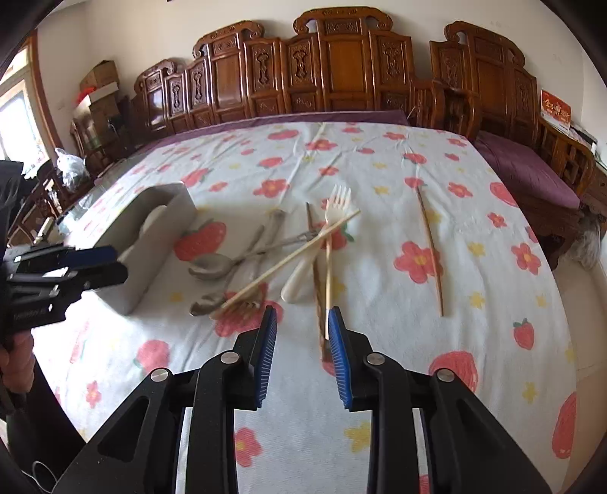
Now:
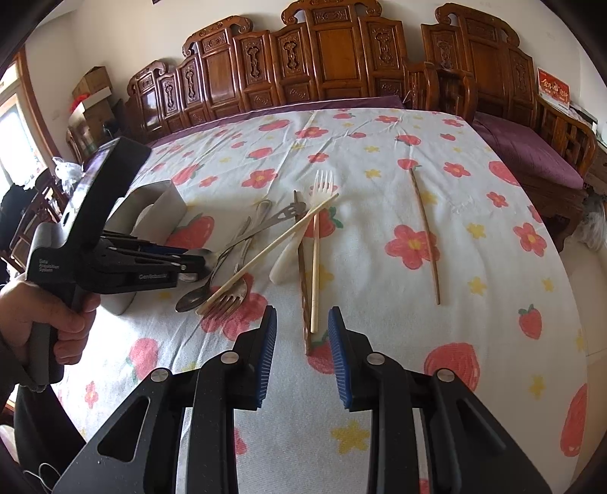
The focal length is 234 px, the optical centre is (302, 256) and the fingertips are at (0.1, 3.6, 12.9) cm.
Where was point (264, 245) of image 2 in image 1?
[280, 255]
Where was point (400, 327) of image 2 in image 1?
[407, 335]
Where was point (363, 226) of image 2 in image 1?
[373, 240]
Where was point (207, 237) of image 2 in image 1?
[220, 242]
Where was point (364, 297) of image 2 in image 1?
[375, 307]
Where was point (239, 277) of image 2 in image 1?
[255, 285]
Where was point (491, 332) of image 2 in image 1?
[488, 342]
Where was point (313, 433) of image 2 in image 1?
[327, 433]
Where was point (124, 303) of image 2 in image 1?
[131, 304]
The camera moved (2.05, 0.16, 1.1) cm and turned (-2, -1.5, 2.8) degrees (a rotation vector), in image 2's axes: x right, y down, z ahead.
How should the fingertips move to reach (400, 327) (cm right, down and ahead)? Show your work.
Match in image 1: (407, 335)
Lens distortion: too large to triangulate
Depth by eye ≈ 16.3 cm
Right of the camera ≈ 7.6 cm
Down from the camera ≈ 5.4 cm
Offset = (right, down, depth) − fingertips = (7.6, 5.4, 16.3) − (0.1, 3.6, 12.9) = (7.5, 1.8, 3.4) cm
Would closing now pinch that exact spot? no
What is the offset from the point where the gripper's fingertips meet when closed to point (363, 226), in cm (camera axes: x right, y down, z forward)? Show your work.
Match in image 1: (373, 240)
Lens distortion: small
Without the rotation = (373, 240) rotated by (2, 1.5, -2.8) degrees = (379, 228)
Disparity in x = 379 − 363 = 16 px
Pixels from centre = 379 − 302 = 77 px
Depth = (focal length × move right − pixels from centre × move ahead) / disparity = (234 × 2.05 − 77 × 1.1) / 16 = (479.7 − 84.7) / 16 = 395 / 16 = 24.7 cm
Right of the camera ≈ 6.6 cm
Down from the camera ≈ -3.3 cm
Offset = (right, down, depth) − fingertips = (6.6, -3.3, 24.7) − (0.1, 3.6, 12.9) = (6.5, -6.9, 11.8) cm
Would closing now pinch that exact spot? no
